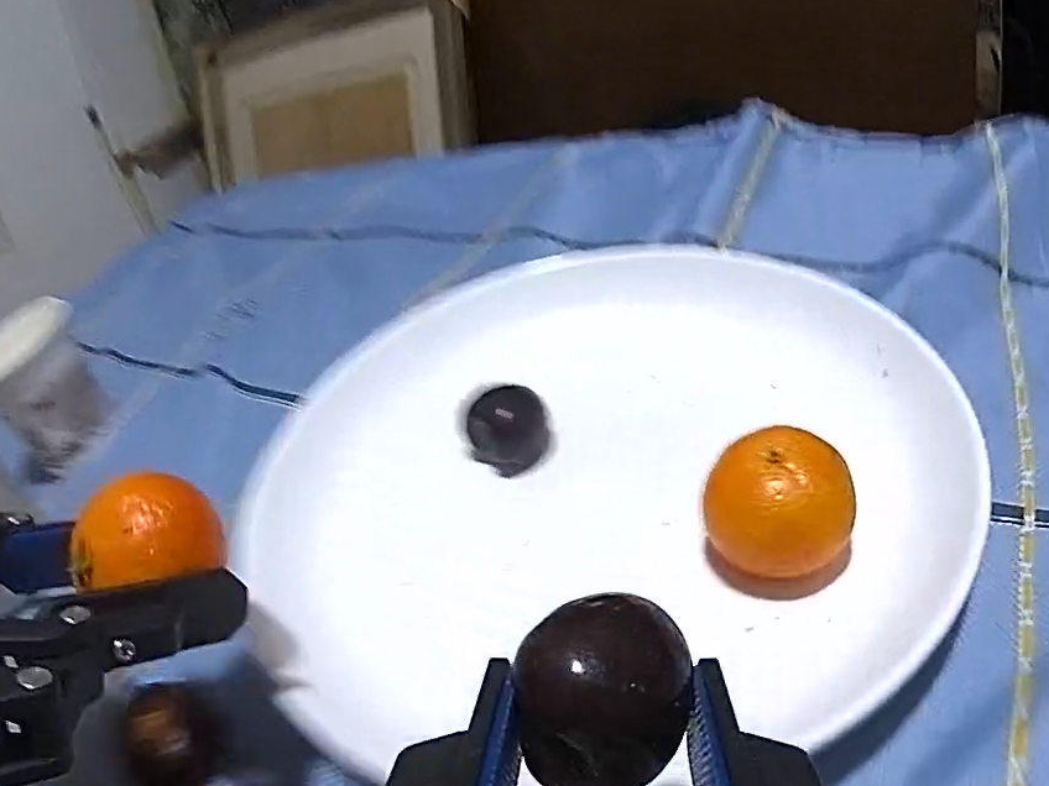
A cursor meant for the dark plum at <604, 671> was placed on the orange at <776, 492> by mistake. Which direction, as seen in this photo, corrects it: right or left?

left

Is the list [the dark plum, the orange at <776, 492>] already sorted by image x from largest to smallest, with x growing rightward?

no

If the camera faces along -z, as in OpenGL, which would have the smaller z coordinate, the dark plum or the orange at <776, 492>?

the orange

To make the dark plum as far from the camera as the orange at <776, 492>, which way would the dark plum need to move, toward the camera or away from the camera?

away from the camera

